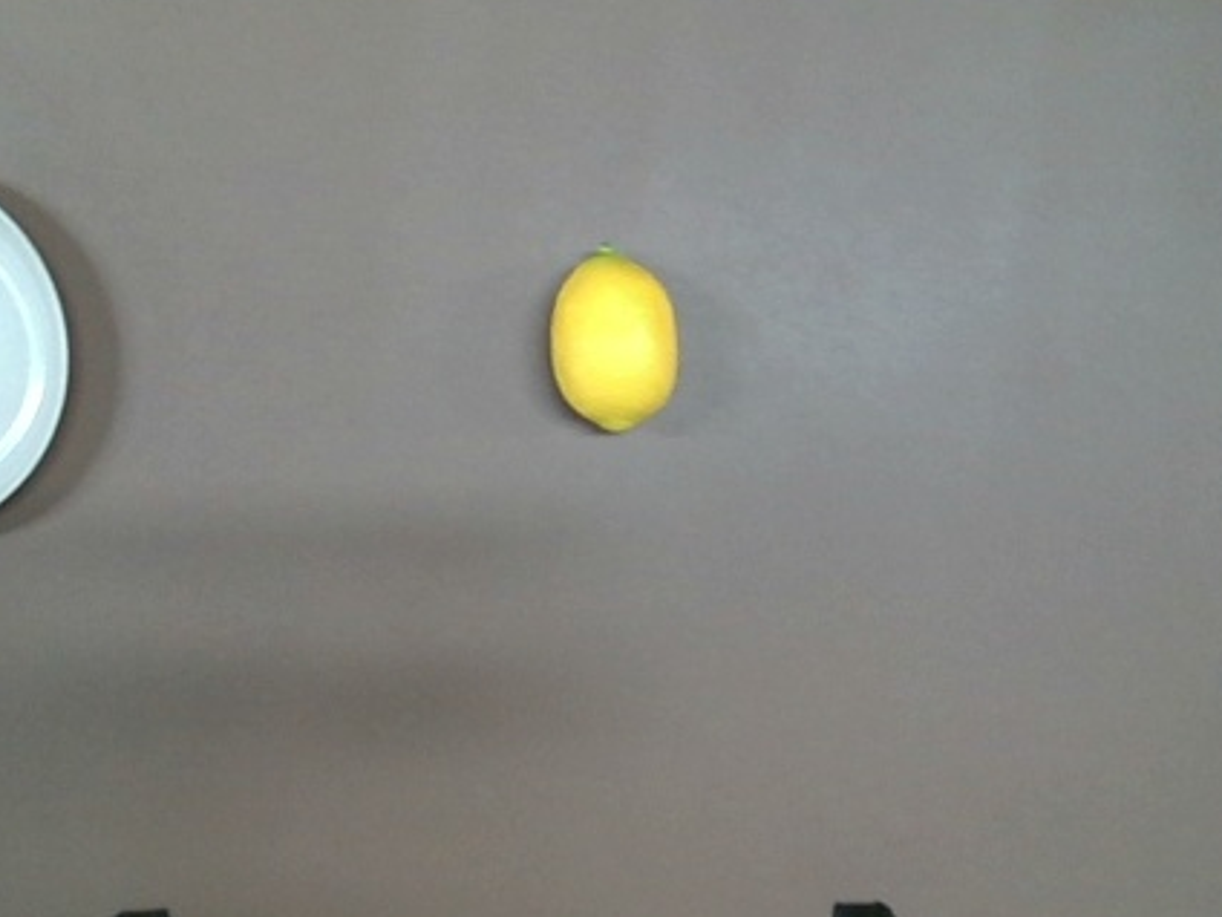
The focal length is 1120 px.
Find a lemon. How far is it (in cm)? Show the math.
Pixel: (615, 315)
Endpoints: (613, 252), (613, 431)
Span in the image = 431 − 252 = 179 px
Real span ≈ 8.8 cm
Distance = focal length × real span / span in the image = 1120 × 8.8 / 179 = 55.1 cm
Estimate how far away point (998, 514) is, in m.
0.595
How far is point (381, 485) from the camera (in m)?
0.601
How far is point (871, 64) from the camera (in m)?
0.570
